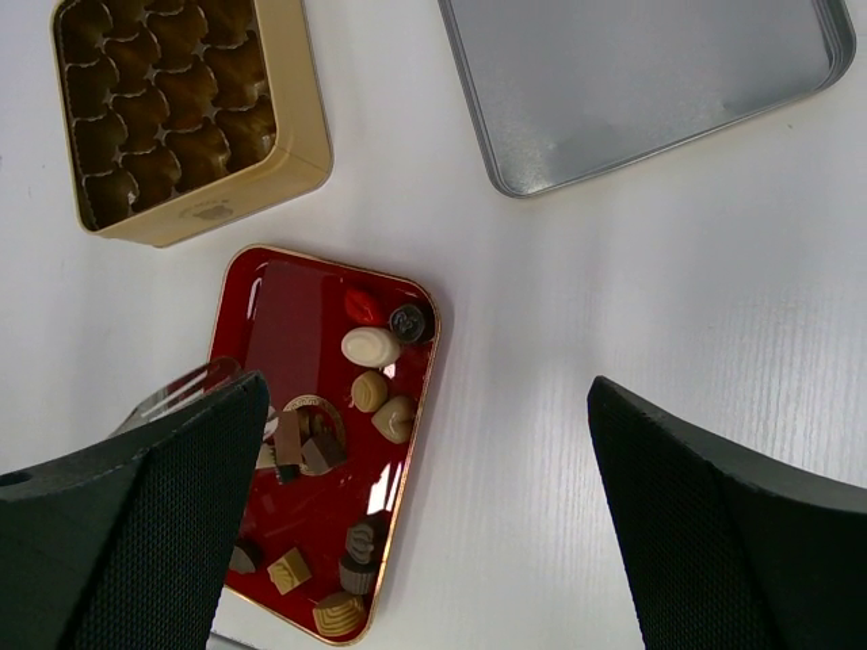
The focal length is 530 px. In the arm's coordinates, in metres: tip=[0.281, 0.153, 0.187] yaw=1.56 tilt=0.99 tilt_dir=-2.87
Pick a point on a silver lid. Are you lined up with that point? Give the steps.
Silver lid: pixel (637, 69)
Going straight down, the gripper lands at: (545, 371)
Offset right in the image ~ 0.053 m
Offset up in the image ~ 0.168 m
Image right, in the arm's axes = (cos(yaw), sin(yaw)) = (cos(1.56), sin(1.56)) = (0.011, 1.000)
Image up, in the arm's axes = (-sin(yaw), cos(yaw)) = (-1.000, 0.011)
Move = offset right * image right + offset up * image up = 0.053 * (0.011, 1.000) + 0.168 * (-1.000, 0.011) = (-0.167, 0.055) m
Target = tip + move = (0.281, 0.153) + (-0.167, 0.055) = (0.114, 0.208) m
Distance to move = sqrt((-0.167)**2 + 0.055**2) = 0.176 m
Lined up (within 0.02 m)? 0.176 >= 0.02, so no
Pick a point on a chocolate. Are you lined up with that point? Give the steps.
Chocolate: pixel (369, 347)
Going straight down, the gripper lands at: (545, 371)
Offset right in the image ~ -0.107 m
Offset up in the image ~ 0.014 m
Image right, in the arm's axes = (cos(yaw), sin(yaw)) = (cos(1.56), sin(1.56)) = (0.011, 1.000)
Image up, in the arm's axes = (-sin(yaw), cos(yaw)) = (-1.000, 0.011)
Move = offset right * image right + offset up * image up = -0.107 * (0.011, 1.000) + 0.014 * (-1.000, 0.011) = (-0.015, -0.107) m
Target = tip + move = (0.281, 0.153) + (-0.015, -0.107) = (0.266, 0.046) m
Distance to move = sqrt((-0.015)**2 + (-0.107)**2) = 0.108 m
Lined up (within 0.02 m)? 0.108 >= 0.02, so no
